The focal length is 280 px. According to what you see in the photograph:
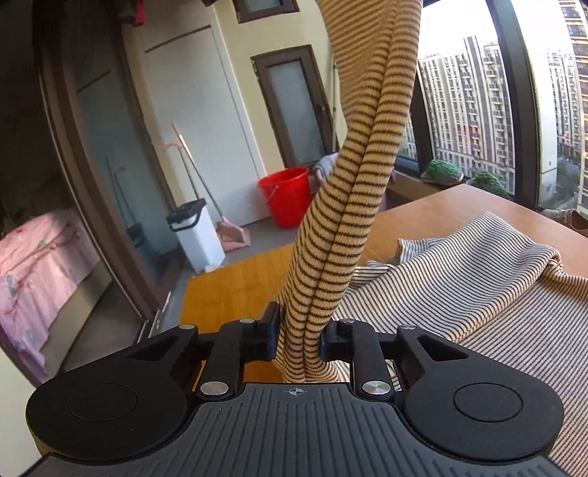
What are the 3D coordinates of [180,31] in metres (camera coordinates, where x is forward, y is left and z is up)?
(1.347, 0.783, 1.468)

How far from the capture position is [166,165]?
68.06 inches

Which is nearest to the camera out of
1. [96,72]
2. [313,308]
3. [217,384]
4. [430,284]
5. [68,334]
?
[217,384]

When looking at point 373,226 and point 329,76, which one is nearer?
point 373,226

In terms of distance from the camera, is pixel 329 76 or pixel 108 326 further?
pixel 329 76

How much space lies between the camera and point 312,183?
69.92 inches

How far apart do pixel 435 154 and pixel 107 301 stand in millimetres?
2163

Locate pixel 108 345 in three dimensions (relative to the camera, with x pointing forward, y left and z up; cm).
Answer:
(105.6, 91.2, -50.9)

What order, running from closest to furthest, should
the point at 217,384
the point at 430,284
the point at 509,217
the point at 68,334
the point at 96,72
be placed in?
the point at 217,384 → the point at 430,284 → the point at 509,217 → the point at 68,334 → the point at 96,72

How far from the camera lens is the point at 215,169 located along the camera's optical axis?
5.963 ft

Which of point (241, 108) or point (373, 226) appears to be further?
point (241, 108)

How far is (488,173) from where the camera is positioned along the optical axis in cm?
88.2

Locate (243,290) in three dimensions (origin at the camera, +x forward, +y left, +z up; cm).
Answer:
(35.8, 6.6, -6.3)

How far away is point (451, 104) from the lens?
38.94 inches

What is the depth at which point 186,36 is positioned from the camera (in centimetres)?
138.0

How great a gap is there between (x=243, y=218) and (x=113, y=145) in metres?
1.101

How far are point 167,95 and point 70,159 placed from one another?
0.996 m

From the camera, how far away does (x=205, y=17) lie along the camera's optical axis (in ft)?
4.397

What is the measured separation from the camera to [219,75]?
156.0 centimetres

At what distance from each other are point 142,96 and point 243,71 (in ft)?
2.419

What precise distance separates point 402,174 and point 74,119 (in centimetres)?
173.0

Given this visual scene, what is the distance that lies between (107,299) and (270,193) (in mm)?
1299

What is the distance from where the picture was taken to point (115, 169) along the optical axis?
1.492 meters
